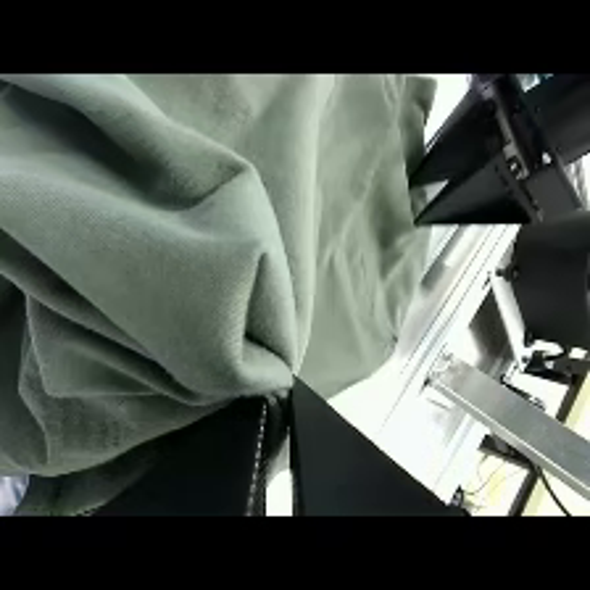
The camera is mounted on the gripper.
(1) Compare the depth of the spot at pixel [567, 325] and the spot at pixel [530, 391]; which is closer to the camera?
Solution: spot at pixel [567, 325]
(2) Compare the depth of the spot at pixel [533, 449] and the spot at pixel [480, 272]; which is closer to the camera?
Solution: spot at pixel [533, 449]
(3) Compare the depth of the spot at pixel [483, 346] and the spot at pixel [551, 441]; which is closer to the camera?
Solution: spot at pixel [551, 441]
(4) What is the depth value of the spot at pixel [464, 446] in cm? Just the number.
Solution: 62.5
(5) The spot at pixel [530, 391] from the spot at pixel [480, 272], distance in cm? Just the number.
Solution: 22.5
